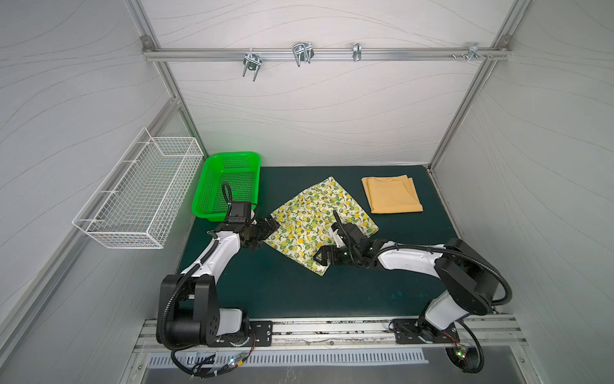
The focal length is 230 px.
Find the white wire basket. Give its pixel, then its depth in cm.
(134, 206), 69.0 cm
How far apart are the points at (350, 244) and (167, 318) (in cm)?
47.3
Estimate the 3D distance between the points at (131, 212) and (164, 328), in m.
0.41
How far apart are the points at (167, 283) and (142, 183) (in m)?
0.45
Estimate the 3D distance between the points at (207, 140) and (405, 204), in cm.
99.1
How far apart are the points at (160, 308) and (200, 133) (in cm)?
87.2
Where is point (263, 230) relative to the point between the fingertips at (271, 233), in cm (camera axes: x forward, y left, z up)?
-10.0, 1.0, 3.0
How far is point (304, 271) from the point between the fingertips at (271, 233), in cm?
18.9
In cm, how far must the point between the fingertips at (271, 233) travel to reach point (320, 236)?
20.1
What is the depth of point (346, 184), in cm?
116.8
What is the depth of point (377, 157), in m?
1.24
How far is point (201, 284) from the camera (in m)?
0.43
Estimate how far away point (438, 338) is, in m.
0.68
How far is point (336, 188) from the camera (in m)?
1.14
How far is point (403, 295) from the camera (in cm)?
83.3
